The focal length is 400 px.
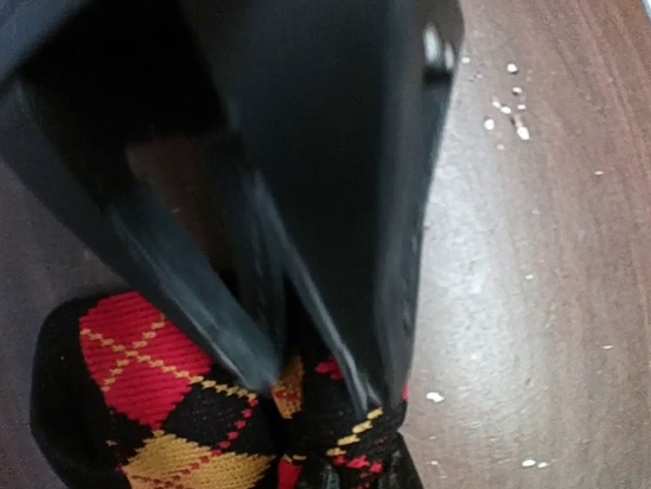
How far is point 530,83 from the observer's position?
11.6cm

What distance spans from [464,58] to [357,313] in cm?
10.0

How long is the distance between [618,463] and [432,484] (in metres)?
0.09

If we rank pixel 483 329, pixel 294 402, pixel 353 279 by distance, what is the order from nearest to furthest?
1. pixel 353 279
2. pixel 294 402
3. pixel 483 329

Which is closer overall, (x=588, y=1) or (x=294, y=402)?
(x=294, y=402)

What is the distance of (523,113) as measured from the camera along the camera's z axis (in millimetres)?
116

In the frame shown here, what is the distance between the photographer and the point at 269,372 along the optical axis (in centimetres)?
8.2

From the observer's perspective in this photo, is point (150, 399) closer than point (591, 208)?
Yes

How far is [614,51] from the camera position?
121mm

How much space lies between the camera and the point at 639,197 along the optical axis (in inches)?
4.77

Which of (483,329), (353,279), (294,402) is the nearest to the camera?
(353,279)

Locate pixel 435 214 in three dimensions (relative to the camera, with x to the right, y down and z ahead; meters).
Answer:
(0.032, -0.009, 0.112)

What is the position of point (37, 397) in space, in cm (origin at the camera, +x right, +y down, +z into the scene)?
(-9.2, 4.7, 9.8)

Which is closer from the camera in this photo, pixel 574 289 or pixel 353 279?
pixel 353 279

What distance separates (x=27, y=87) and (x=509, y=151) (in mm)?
124

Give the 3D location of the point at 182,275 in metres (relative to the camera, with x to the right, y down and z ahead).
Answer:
(-0.025, 0.005, 0.067)

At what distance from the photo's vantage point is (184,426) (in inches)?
3.60

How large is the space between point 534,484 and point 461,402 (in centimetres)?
5.3

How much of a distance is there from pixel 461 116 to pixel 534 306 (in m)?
0.07

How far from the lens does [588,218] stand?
11.8 centimetres

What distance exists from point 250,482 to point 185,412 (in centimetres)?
2.8

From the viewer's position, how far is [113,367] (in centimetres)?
9.3

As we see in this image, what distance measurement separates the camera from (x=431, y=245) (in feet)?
0.37
